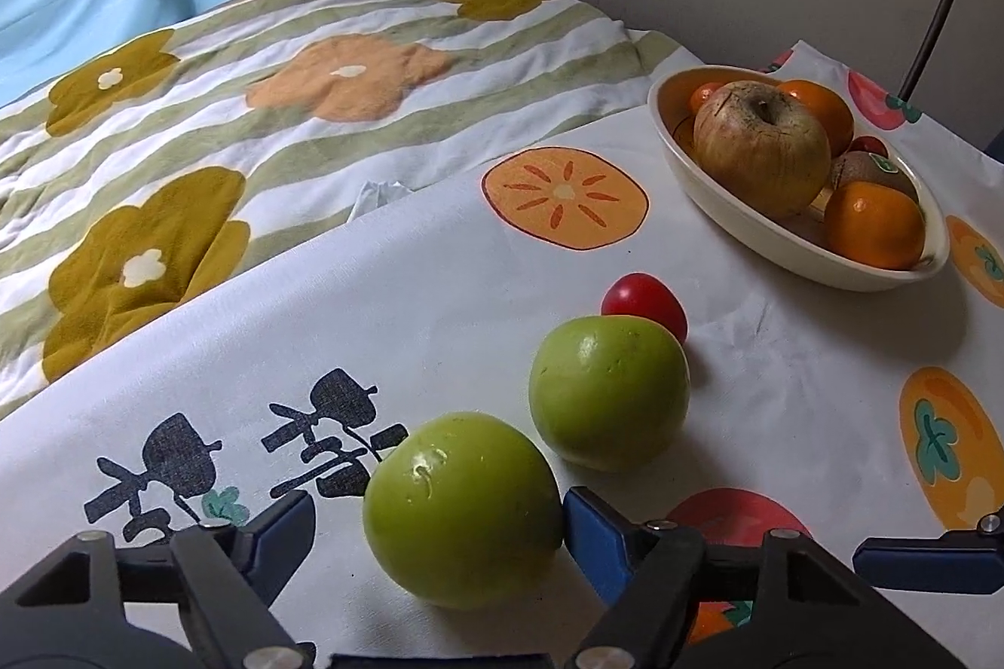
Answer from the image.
If a scanner read this picture from top to bottom, which of the apple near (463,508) or the red cherry tomato near (635,294) would get scanned last?
The apple.

Which would a lidar pulse from the camera bounce back from sooner: the red cherry tomato near (635,294) or the apple?
The apple.

If x increases rightward in the image, is the image x of the red cherry tomato near (635,294) minus the image x of the apple negative or positive?
Positive.

From the camera's view, would pushing the apple on its right side make it slide toward the red cherry tomato near (635,294)?
No.

Which wording, closer to or farther from, turns 'the red cherry tomato near (635,294) is ___ the lens than the apple' into an incorrect statement?
Closer to.

